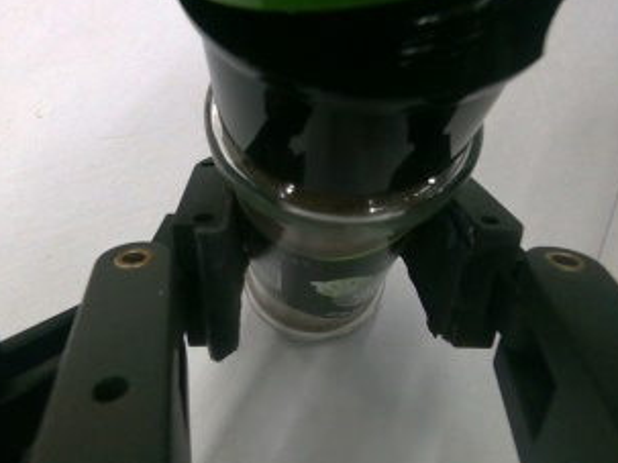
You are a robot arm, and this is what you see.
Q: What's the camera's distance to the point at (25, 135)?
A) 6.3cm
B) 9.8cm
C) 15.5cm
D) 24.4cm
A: C
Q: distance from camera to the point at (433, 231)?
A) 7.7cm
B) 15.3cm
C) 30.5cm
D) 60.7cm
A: A
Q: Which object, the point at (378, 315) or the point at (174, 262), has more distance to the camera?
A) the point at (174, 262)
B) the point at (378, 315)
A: B
